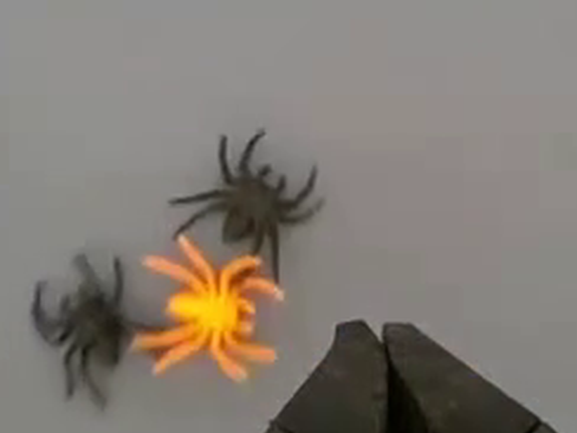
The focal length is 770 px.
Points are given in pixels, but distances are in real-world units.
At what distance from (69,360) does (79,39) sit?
0.08 meters

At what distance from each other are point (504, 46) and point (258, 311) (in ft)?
0.29

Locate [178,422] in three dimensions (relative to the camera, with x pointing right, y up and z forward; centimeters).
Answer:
(-2.8, -5.2, 19.1)

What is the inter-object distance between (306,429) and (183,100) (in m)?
0.13

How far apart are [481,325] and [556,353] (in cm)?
1.9

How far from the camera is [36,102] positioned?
0.19 m

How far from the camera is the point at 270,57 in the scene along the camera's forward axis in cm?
19.1

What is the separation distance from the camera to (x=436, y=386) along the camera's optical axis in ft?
0.27

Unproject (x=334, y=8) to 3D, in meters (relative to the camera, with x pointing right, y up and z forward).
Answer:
(0.011, 0.051, 0.190)

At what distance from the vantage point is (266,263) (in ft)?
0.62

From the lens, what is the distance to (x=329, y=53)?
0.19 metres

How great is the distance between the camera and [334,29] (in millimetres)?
190

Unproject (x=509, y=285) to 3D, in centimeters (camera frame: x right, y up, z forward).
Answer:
(5.4, -1.7, 18.7)

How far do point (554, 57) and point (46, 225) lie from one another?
0.13m

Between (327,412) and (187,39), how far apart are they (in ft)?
0.45

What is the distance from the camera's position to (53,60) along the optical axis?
19.3 cm

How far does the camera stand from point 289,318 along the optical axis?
190 mm

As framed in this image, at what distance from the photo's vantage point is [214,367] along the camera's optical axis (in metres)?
0.19
